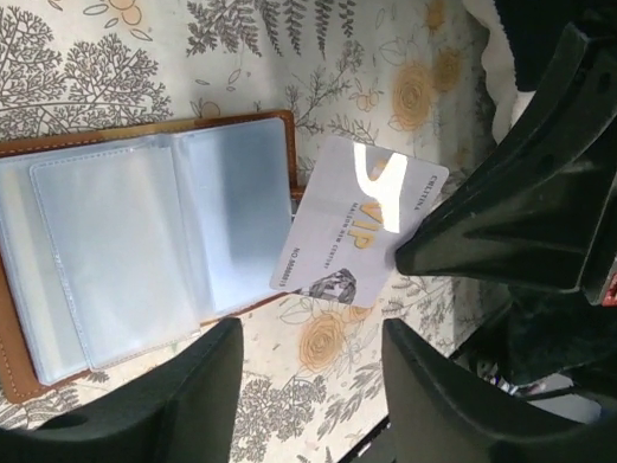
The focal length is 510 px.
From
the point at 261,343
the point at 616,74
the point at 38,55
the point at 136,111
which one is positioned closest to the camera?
the point at 616,74

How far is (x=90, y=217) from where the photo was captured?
214mm

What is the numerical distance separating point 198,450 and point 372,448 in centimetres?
34.3

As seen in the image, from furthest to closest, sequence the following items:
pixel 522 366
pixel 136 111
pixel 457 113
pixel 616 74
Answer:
pixel 522 366, pixel 457 113, pixel 136 111, pixel 616 74

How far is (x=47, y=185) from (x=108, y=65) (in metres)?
0.055

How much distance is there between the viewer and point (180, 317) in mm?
245

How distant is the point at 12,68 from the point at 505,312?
18.23 inches

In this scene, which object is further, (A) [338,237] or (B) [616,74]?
(A) [338,237]

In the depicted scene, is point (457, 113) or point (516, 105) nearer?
point (516, 105)

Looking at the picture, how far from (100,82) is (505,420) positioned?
0.201 m

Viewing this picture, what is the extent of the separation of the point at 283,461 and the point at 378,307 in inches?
4.89

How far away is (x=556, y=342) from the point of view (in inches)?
15.89

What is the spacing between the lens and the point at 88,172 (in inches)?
8.26

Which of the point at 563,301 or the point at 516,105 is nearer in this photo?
the point at 516,105

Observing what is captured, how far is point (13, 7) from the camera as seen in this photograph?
0.614 feet

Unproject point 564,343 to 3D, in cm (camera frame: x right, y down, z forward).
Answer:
(20.8, 9.1, 40.3)

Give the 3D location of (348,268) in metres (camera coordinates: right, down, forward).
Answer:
(0.017, 0.016, 0.220)

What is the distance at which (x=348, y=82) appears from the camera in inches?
11.89

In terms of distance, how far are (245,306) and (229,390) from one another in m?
0.150

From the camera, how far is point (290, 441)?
334 millimetres

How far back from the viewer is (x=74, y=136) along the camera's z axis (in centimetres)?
20.6

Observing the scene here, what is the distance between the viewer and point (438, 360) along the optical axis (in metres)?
0.104

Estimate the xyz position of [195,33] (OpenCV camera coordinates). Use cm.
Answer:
(-5.1, -8.9, 23.4)
